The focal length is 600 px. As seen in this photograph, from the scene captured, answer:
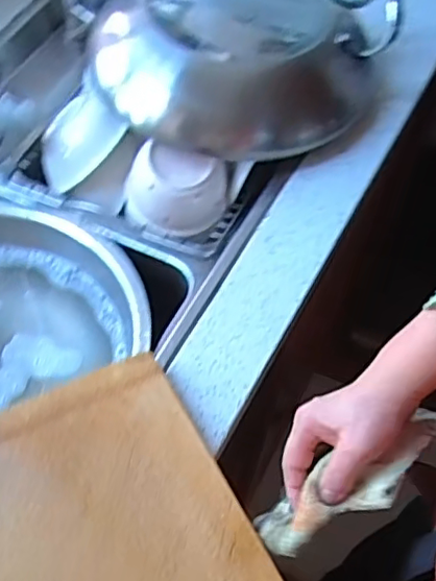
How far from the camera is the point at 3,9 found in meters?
0.923

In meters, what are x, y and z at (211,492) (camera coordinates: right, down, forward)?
(-0.005, 0.156, 0.443)

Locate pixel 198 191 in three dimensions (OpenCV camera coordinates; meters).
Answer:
(-0.025, -0.097, 0.695)

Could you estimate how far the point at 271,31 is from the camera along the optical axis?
2.810 feet

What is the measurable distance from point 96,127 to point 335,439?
45.3 cm

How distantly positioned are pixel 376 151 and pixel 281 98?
0.383 ft

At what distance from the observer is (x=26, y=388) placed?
619 millimetres

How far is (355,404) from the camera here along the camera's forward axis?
0.425 m

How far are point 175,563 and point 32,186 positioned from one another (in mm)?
499

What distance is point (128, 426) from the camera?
0.471m

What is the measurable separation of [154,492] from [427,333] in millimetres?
220

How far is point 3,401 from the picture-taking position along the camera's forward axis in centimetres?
60.5

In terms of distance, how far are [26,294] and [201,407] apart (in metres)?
0.299

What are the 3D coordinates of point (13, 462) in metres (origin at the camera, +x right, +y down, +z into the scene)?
(-0.162, 0.135, 0.444)

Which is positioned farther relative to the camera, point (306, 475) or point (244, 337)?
point (244, 337)

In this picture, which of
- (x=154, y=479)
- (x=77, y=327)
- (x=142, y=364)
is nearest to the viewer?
(x=154, y=479)

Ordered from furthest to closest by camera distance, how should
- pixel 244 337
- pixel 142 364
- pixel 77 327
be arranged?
pixel 77 327 → pixel 244 337 → pixel 142 364

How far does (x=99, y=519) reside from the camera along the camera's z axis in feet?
1.377

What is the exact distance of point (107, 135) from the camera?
707 millimetres

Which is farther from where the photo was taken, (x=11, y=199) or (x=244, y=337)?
(x=11, y=199)

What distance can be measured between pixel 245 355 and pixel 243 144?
0.798ft

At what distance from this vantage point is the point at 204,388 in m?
0.525

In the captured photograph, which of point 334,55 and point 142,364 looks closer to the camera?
point 142,364
